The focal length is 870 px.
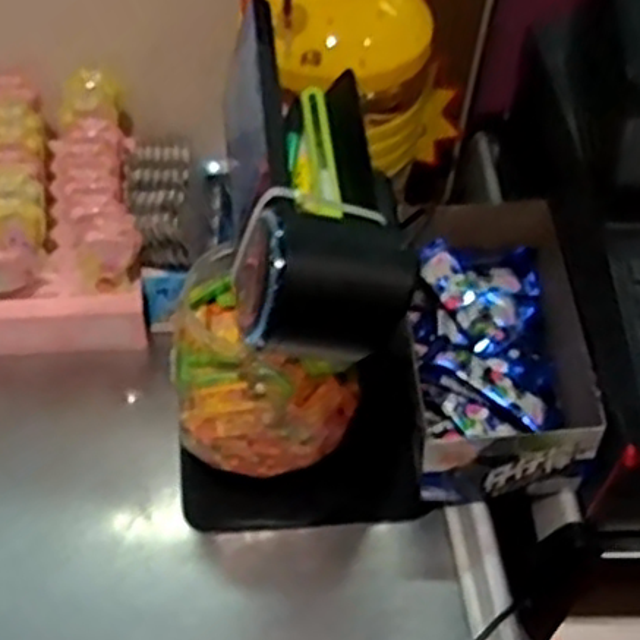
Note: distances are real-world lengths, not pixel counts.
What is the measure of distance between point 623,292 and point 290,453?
249 millimetres

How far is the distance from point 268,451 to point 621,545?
26.9cm

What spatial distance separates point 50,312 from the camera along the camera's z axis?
0.716m

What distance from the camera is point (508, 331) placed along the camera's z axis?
2.378ft

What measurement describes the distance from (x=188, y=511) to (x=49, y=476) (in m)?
0.113

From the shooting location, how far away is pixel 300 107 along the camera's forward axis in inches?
23.14

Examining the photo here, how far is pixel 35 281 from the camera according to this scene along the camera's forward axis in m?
0.718

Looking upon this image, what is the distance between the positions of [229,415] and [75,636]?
185 millimetres

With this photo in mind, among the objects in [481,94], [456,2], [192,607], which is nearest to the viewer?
[192,607]

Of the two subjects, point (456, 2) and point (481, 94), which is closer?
point (456, 2)

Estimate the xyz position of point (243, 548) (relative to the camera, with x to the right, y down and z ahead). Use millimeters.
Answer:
(-56, 168, 620)

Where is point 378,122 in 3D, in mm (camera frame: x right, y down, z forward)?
(42, -140, 686)

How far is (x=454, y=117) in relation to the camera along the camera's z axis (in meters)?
0.855

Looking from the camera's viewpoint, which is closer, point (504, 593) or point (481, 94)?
point (504, 593)

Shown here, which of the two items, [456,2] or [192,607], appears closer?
[192,607]

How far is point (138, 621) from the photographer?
0.572 meters

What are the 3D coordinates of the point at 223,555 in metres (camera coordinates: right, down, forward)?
(-0.070, 0.172, 0.615)

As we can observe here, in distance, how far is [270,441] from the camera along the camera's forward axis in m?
0.592

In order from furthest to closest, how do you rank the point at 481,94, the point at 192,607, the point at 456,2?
the point at 481,94
the point at 456,2
the point at 192,607

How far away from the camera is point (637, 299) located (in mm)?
604

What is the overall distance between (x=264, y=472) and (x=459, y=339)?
19.2cm

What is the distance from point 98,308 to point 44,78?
0.193 meters

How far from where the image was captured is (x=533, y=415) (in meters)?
0.661
